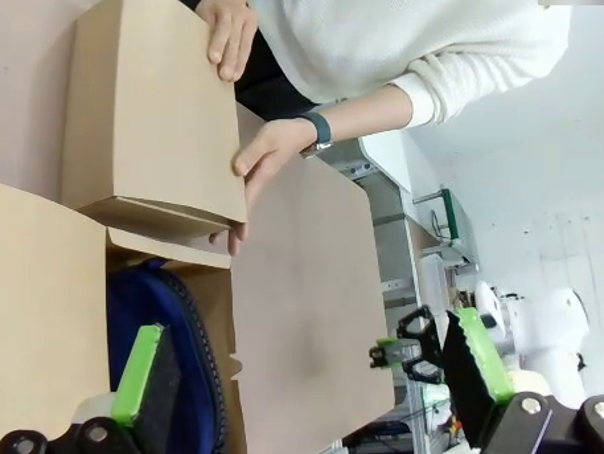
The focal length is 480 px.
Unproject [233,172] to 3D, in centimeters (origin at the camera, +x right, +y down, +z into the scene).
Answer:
(-8.2, -6.4, 56.4)

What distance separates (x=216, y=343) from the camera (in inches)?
20.31

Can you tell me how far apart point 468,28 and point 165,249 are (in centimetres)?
56.2

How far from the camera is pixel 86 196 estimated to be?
0.401 m

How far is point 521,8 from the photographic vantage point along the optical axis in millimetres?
632

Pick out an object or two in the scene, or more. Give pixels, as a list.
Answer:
- pouch (192, 375)

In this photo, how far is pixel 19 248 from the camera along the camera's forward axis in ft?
0.888

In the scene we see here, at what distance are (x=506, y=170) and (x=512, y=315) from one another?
2.857 metres

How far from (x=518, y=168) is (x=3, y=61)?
3.397m

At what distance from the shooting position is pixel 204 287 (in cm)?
53.4

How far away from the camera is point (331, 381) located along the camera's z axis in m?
0.884

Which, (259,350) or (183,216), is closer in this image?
(183,216)

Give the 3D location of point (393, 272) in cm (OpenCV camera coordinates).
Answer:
(40.0, 19.8, 207.4)

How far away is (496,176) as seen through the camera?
10.753ft

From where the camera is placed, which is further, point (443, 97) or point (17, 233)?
point (443, 97)

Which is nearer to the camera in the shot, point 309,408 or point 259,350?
point 259,350

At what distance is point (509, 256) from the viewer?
3147 millimetres

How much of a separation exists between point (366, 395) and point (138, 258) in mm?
751
